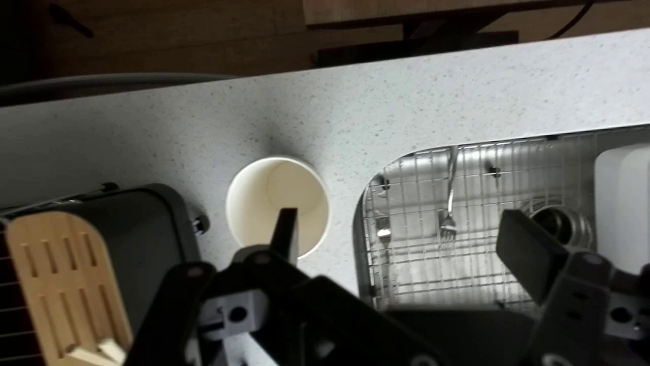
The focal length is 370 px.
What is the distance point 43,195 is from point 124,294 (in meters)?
0.274

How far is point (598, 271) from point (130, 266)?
10.68 inches

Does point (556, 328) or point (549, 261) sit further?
point (549, 261)

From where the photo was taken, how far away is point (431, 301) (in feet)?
2.249

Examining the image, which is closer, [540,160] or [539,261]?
[539,261]

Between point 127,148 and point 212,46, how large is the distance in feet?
3.186

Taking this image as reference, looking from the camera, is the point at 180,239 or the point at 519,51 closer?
the point at 180,239

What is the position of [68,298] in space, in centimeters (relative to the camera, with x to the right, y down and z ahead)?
(-17.1, 7.6, 24.6)

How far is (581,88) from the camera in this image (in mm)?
396

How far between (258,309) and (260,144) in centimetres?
31.9

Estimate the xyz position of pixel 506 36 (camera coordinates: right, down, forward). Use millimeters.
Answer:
(507, -419, 1056)

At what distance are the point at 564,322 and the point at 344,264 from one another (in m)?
0.363

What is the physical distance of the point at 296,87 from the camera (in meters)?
0.406

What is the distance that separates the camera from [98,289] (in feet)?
0.804

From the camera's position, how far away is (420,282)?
0.681 m

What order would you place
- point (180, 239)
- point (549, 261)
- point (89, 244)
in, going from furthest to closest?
1. point (180, 239)
2. point (89, 244)
3. point (549, 261)

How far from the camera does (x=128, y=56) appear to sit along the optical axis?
1292 mm

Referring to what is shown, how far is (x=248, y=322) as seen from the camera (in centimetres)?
11.5

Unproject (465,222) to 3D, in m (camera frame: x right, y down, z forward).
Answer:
(0.244, 0.068, 0.658)

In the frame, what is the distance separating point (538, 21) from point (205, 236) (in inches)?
47.07

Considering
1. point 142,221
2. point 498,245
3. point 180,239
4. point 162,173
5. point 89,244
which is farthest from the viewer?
point 162,173

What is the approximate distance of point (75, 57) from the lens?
51.12 inches

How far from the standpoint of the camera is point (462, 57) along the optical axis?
39.5 centimetres
